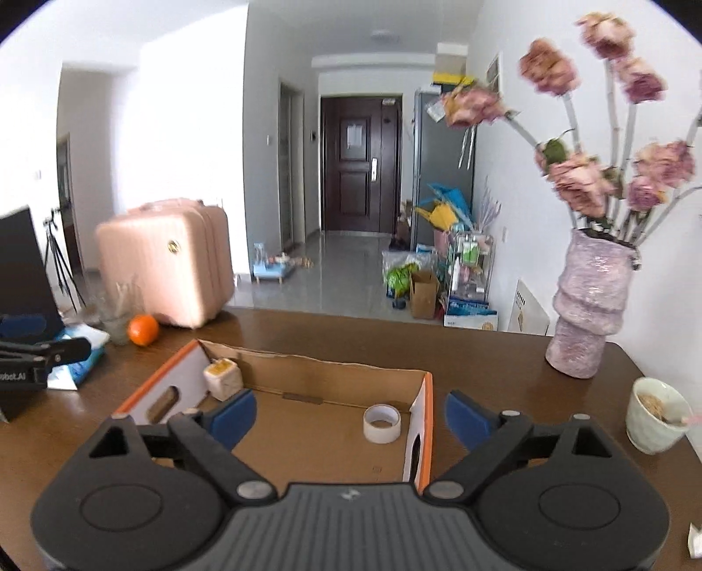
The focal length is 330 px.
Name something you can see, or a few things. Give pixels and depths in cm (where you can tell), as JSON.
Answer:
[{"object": "orange-rimmed cardboard box", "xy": [428, 395], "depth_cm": 33.8}, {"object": "white cup", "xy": [656, 415]}]

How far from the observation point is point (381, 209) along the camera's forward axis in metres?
4.551

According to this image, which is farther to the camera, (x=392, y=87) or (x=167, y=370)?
(x=392, y=87)

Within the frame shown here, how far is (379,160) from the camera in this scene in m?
4.245

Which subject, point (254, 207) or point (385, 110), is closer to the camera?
point (254, 207)

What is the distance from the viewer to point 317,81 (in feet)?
12.457

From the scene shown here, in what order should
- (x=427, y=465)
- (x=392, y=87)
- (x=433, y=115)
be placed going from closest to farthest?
(x=427, y=465)
(x=433, y=115)
(x=392, y=87)

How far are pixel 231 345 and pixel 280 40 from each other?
3.634 meters

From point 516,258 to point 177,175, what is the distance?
290.3 cm

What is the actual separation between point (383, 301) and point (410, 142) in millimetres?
2754

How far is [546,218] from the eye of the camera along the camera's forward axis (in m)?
1.092

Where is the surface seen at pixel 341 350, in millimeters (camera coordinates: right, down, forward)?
(-19, 56, 550)

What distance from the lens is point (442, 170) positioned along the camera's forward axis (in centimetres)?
263.4

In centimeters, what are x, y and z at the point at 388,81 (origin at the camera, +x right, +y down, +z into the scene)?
(50.4, -327.5, 366.4)

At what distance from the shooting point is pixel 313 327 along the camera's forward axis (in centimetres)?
61.9

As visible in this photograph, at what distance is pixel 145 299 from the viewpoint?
1.877 ft

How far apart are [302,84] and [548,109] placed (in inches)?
138.09

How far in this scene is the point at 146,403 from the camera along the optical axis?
323 mm
